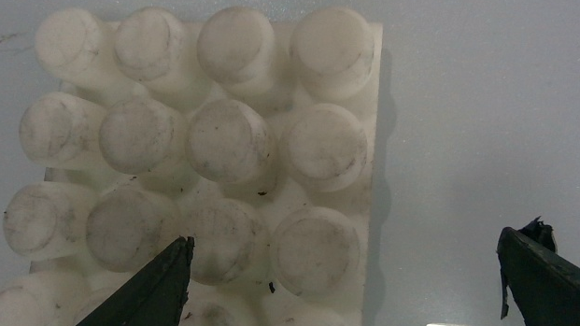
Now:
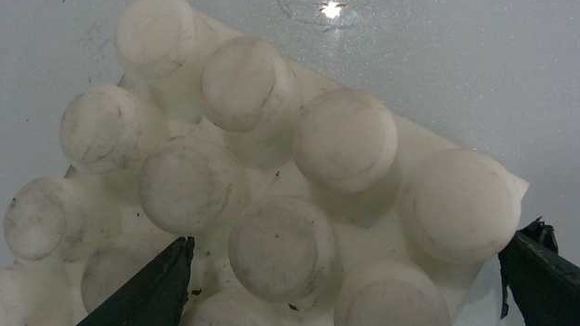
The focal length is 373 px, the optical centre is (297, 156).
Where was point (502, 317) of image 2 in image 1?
moved
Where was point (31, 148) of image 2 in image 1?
out of view
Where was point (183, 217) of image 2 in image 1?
moved
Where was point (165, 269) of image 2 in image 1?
on the gripper
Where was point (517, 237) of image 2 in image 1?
on the gripper
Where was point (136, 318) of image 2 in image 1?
on the gripper
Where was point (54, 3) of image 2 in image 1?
out of view
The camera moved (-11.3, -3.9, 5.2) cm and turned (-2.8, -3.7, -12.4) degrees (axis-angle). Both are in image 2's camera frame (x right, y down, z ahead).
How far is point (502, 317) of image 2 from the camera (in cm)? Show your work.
In image 1: it moved, so can't triangulate
Estimated depth ~ 10.4 cm
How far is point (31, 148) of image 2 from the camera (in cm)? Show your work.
In image 1: out of view, so can't triangulate
Estimated depth ~ 15.3 cm
